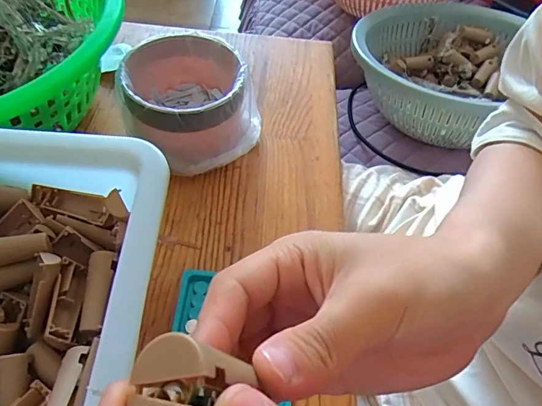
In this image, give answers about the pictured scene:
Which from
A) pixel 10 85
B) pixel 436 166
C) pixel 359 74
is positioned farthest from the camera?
pixel 359 74

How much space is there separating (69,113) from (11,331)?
0.220m

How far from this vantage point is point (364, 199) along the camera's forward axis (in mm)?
458

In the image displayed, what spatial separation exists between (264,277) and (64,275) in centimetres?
17.0

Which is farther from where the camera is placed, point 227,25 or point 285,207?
point 227,25

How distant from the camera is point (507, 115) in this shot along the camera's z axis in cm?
30.2

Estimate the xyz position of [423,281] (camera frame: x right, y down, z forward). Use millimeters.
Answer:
(50, 26, 147)

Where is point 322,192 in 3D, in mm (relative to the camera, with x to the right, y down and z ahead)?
(52, -11, 439)

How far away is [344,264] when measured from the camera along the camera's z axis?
6.18 inches

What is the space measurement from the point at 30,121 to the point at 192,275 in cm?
19.0

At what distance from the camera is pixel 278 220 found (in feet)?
1.368

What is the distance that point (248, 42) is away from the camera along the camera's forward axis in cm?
57.0

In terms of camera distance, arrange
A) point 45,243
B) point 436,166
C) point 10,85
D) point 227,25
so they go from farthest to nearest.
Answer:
point 227,25
point 436,166
point 10,85
point 45,243

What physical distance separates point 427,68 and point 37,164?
0.550 m

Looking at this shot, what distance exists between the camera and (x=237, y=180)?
0.440 meters

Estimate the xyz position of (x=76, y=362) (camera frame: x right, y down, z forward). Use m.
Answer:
(-0.109, 0.089, 0.242)

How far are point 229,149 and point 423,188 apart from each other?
206mm

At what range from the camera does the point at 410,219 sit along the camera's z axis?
1.376 feet

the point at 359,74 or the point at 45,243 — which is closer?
the point at 45,243

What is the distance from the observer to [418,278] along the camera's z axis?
5.79 inches

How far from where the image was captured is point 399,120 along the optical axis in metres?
0.568

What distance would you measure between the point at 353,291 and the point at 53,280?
19.6cm
